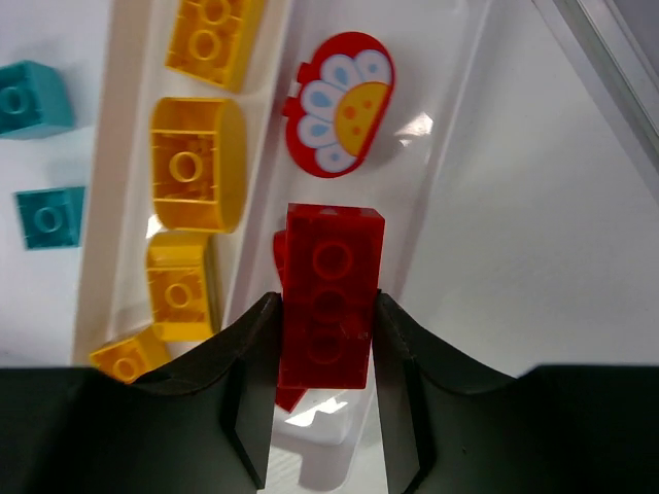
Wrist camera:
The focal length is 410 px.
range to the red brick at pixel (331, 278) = 5.3 in.
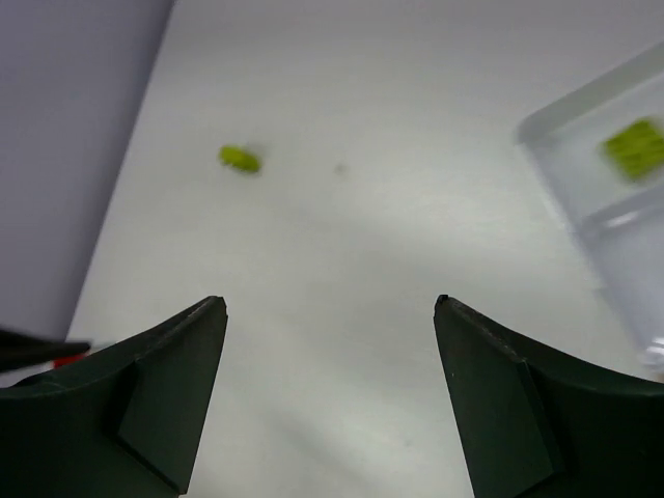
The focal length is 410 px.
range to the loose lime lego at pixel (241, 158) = 19.9 in.
